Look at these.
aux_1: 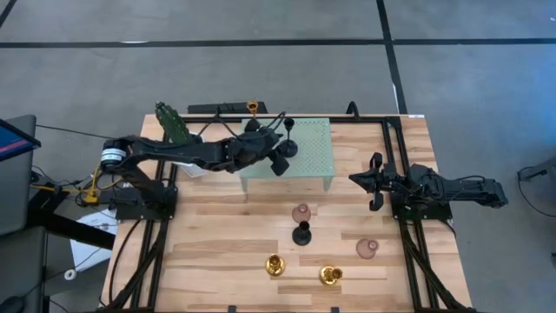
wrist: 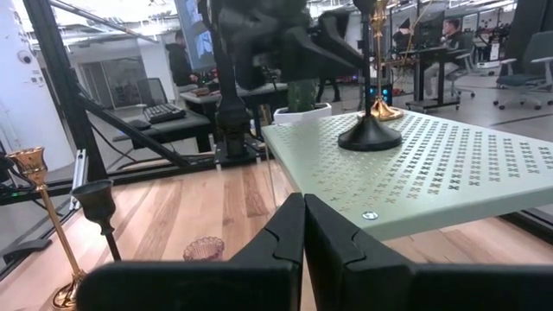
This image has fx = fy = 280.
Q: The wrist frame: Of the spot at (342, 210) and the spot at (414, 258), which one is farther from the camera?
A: spot at (414, 258)
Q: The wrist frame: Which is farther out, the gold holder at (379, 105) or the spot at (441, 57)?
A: spot at (441, 57)
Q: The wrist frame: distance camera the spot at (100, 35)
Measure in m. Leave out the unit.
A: 3.5
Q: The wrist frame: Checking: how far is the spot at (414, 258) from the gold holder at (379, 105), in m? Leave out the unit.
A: 0.2
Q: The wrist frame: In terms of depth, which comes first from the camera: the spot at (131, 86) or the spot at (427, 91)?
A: spot at (131, 86)
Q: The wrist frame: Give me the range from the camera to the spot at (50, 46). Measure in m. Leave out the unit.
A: 0.6
